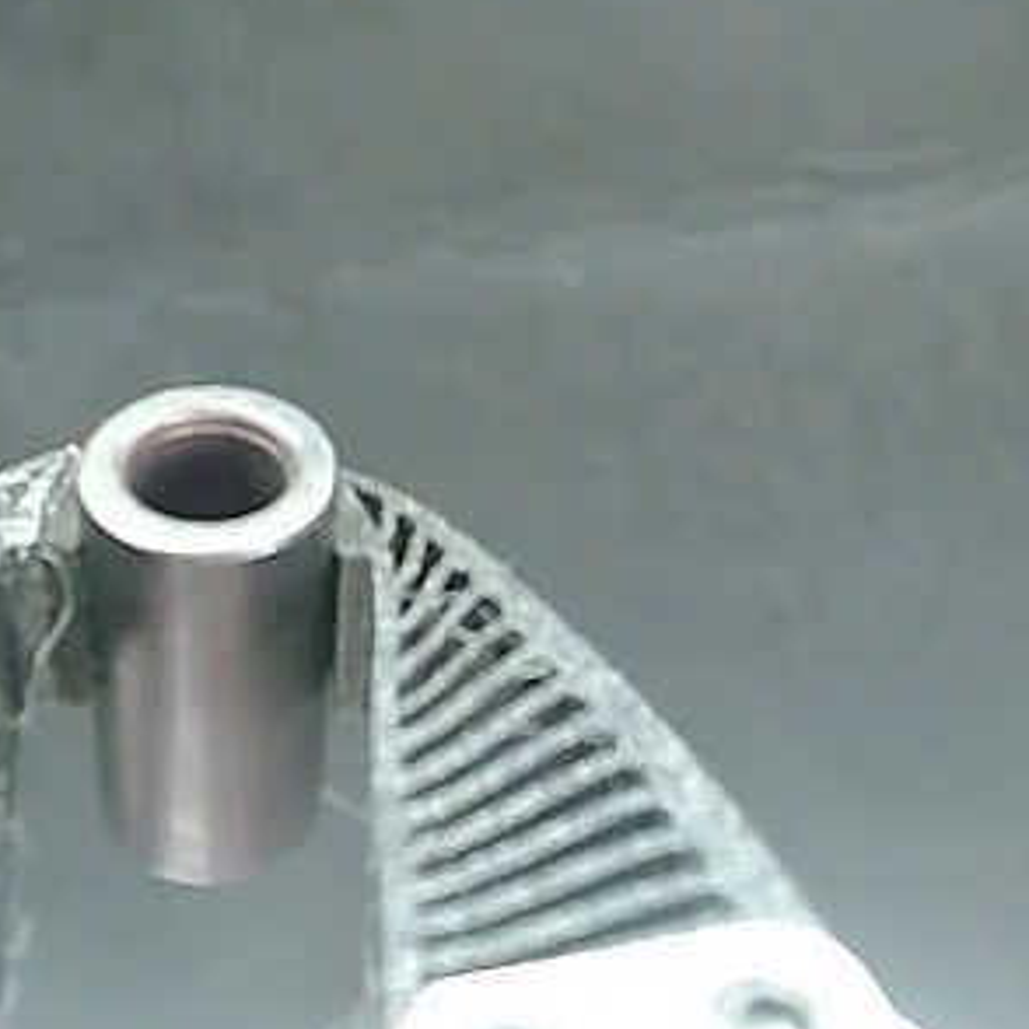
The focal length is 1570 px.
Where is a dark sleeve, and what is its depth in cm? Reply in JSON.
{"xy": [211, 712], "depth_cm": 12.8}
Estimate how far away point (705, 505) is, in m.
0.35
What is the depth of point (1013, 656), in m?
0.35
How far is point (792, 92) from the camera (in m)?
0.38
